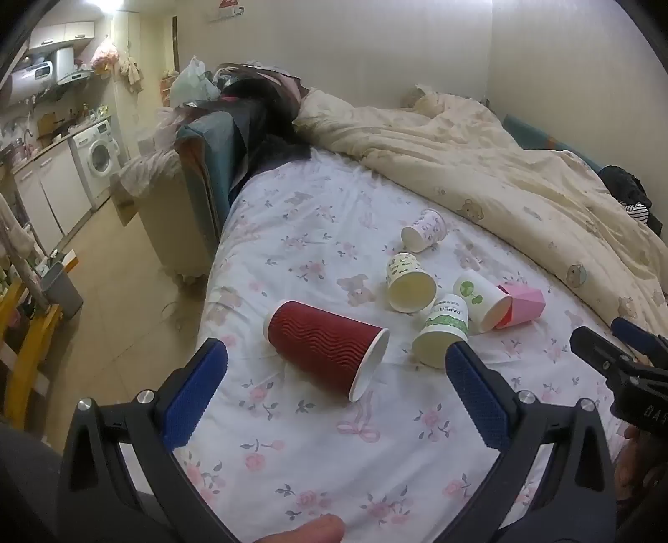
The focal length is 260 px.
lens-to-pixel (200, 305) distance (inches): 36.3
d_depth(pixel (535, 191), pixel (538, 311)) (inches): 9.8
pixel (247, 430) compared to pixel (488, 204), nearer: pixel (247, 430)
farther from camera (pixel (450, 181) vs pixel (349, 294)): pixel (450, 181)
